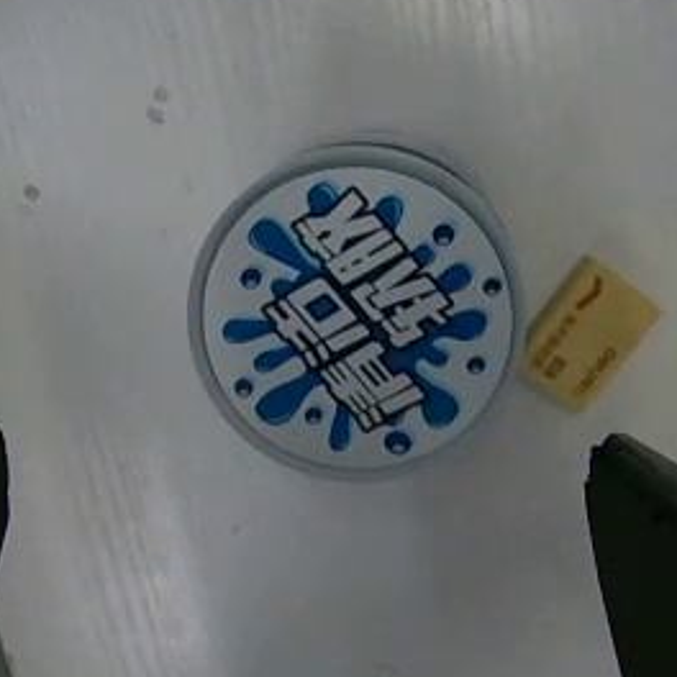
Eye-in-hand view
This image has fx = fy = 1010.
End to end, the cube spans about 3.4 centimetres.
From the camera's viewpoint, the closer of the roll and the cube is the roll.
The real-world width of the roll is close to 6.3 centimetres.
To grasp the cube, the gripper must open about 2.4 centimetres.
